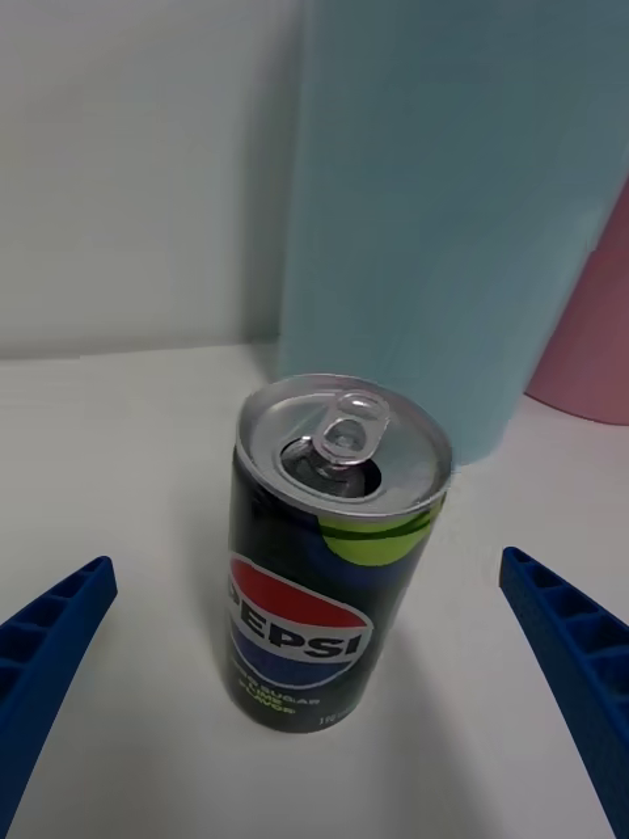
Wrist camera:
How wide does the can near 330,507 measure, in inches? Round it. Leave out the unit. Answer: 2
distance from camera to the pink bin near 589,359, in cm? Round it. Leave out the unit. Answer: 32
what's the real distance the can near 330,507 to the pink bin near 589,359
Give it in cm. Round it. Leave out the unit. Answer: 28
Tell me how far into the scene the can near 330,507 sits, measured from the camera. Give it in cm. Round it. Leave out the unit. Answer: 10
